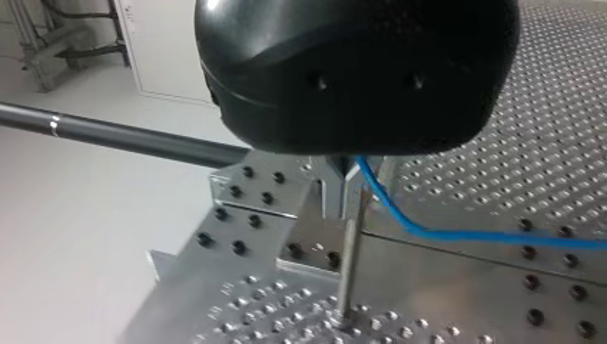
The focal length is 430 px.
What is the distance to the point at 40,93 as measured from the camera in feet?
6.285

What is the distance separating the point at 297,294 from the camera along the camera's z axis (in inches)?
11.90

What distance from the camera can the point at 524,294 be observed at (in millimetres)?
306

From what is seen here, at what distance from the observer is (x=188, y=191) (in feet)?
4.817

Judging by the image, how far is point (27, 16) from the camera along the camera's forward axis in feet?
5.841

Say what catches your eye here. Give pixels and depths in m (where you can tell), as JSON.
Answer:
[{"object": "thin post", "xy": [348, 273], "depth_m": 0.256}, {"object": "blue cable", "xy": [458, 234]}]

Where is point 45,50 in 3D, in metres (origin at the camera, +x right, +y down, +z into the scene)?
(-1.105, -0.564, 1.829)

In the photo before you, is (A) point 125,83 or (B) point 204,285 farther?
(A) point 125,83

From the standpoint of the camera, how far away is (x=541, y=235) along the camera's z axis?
34.9 cm

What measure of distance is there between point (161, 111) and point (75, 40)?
622 millimetres

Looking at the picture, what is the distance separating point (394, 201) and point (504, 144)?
0.157 m

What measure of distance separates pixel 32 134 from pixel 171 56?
2.020ft

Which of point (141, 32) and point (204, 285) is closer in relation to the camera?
point (204, 285)

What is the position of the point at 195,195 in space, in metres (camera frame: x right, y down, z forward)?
(-0.377, 0.034, 1.454)

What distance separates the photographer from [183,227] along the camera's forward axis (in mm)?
1354

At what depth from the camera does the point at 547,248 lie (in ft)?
1.113

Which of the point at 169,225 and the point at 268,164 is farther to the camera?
the point at 169,225

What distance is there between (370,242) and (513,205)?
13.7 centimetres
